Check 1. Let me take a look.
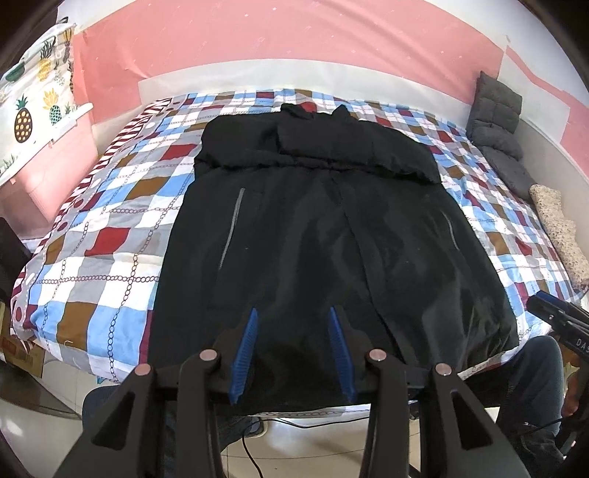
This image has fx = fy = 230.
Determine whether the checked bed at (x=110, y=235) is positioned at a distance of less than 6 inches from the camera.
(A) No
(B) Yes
A
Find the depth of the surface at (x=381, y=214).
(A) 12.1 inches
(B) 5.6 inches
A
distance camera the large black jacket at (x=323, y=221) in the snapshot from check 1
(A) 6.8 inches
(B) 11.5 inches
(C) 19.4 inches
B
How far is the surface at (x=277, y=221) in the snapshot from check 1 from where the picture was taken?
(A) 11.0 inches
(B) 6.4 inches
A
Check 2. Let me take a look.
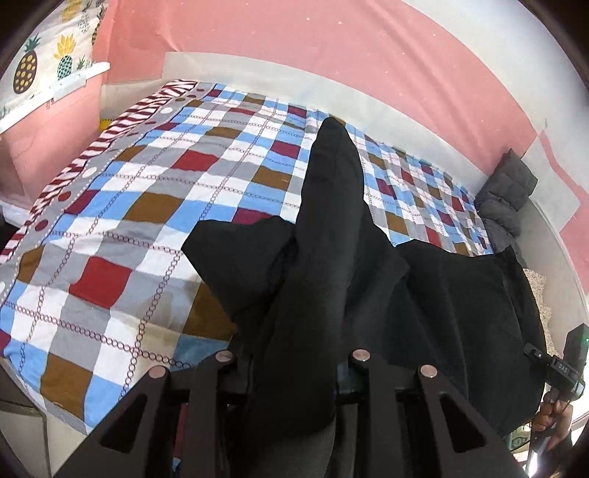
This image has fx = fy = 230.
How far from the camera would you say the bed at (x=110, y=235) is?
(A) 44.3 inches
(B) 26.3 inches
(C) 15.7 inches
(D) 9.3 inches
D
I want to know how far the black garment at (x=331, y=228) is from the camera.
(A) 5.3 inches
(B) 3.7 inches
A
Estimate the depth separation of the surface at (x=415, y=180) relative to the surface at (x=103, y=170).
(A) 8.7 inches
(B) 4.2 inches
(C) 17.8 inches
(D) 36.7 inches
C
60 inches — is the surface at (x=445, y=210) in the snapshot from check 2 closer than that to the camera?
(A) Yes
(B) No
A
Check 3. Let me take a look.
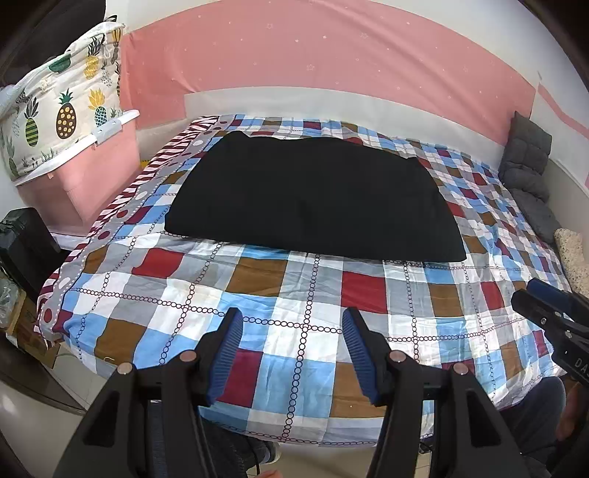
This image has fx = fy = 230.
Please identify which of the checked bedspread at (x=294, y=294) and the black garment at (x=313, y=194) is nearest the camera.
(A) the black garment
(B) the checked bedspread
B
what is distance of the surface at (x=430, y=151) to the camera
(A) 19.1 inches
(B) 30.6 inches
B
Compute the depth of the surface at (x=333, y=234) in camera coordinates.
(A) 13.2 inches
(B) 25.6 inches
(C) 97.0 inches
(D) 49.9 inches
A
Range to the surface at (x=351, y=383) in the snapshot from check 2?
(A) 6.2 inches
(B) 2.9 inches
B
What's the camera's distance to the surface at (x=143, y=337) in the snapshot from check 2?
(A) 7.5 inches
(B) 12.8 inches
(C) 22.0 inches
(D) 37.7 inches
A
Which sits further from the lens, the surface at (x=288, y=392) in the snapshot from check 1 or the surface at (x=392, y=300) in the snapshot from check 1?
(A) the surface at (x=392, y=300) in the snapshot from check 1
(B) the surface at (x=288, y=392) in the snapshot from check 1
A
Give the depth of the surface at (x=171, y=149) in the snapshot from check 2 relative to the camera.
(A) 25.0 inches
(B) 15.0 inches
B
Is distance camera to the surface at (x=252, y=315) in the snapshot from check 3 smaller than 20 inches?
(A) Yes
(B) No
A
